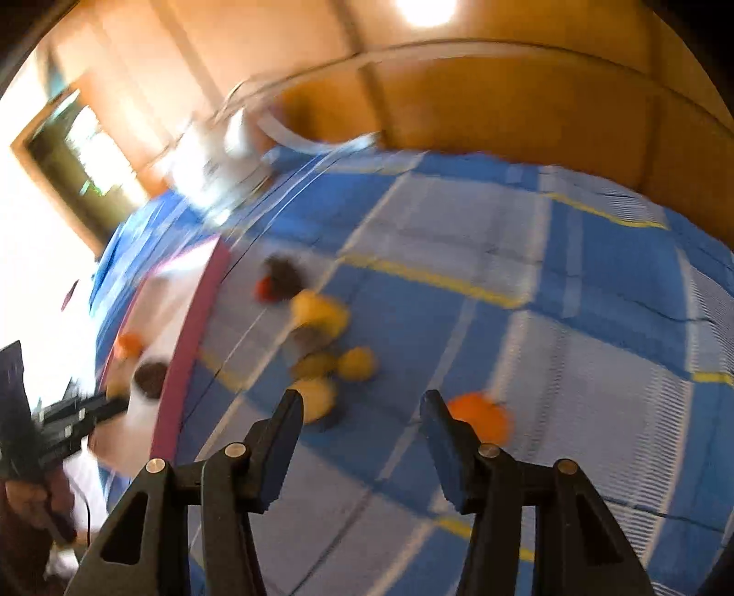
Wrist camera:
Quick one: depth of point (130, 219)? [inches] Tell me briefly. Answer: About 29.1 inches from the camera.
Quick one: depth of point (444, 504)? [inches] Tell me briefly. Answer: About 5.3 inches from the camera.
Quick one: depth of point (412, 559)? [inches] Tell me briefly. Answer: About 4.7 inches from the camera.
Quick one: depth of point (409, 284)? [inches] Tell me briefly. Answer: About 9.0 inches from the camera.
Quick one: depth of point (208, 173)? [inches] Tell me briefly. Answer: About 13.6 inches from the camera.
